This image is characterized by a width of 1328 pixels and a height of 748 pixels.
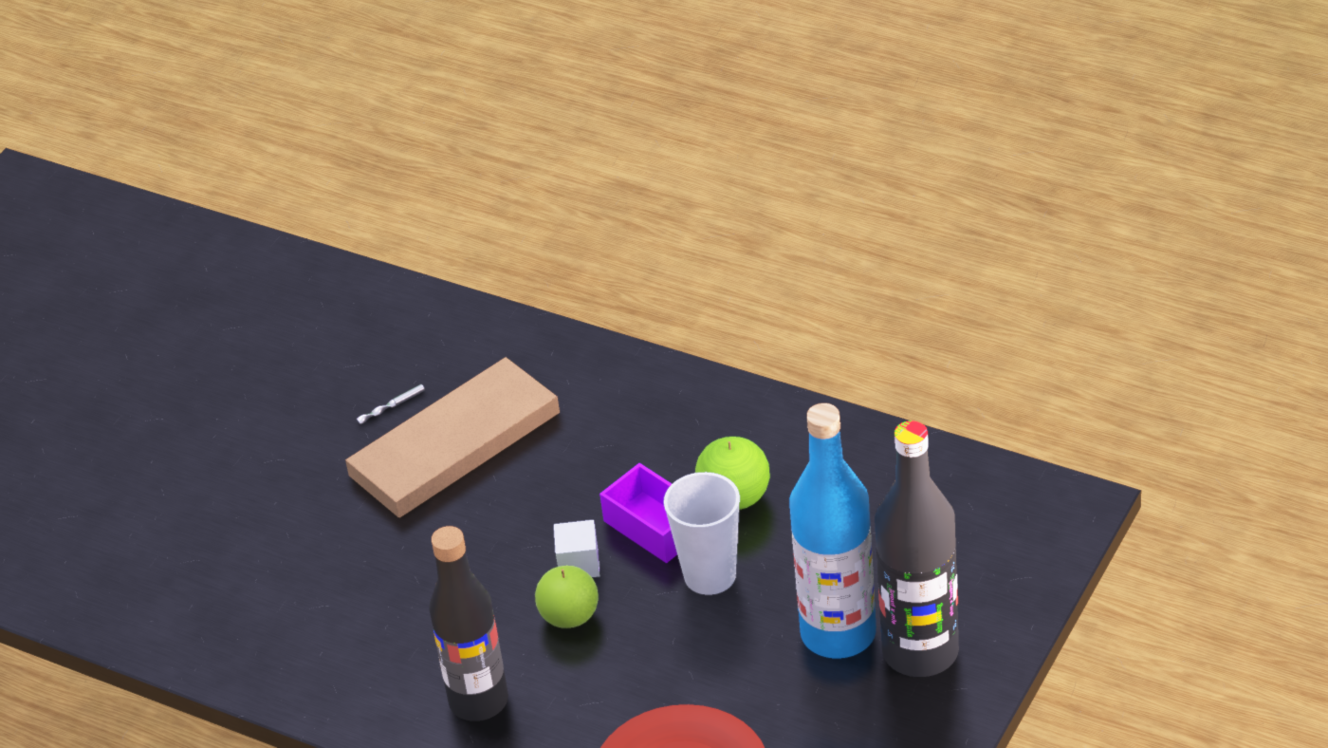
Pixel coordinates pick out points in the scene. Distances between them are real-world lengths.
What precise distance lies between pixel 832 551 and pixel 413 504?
0.52 metres

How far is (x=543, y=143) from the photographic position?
491.1 cm

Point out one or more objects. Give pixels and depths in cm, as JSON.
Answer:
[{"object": "bottle", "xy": [465, 633], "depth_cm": 299.8}]

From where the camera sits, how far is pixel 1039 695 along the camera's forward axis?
4.02 meters

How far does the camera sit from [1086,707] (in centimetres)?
399.9

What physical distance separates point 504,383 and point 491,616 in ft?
1.44

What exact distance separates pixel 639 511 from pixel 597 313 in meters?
1.37

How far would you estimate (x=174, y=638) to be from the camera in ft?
10.50

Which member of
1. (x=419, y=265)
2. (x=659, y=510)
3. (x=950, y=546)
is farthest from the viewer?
(x=419, y=265)

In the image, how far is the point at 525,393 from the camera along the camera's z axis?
3381 mm

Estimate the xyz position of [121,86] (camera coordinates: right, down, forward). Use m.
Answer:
(-0.882, -0.467, 5.109)

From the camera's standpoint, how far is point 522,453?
3.35m

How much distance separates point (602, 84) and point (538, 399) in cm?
170.4

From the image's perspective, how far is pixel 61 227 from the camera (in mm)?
3689

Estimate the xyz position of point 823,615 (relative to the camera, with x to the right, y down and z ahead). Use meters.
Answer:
(0.156, 0.236, 3.065)

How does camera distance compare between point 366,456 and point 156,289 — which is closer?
point 366,456

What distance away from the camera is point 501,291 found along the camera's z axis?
4.67 metres

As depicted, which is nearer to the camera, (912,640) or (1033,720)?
(912,640)
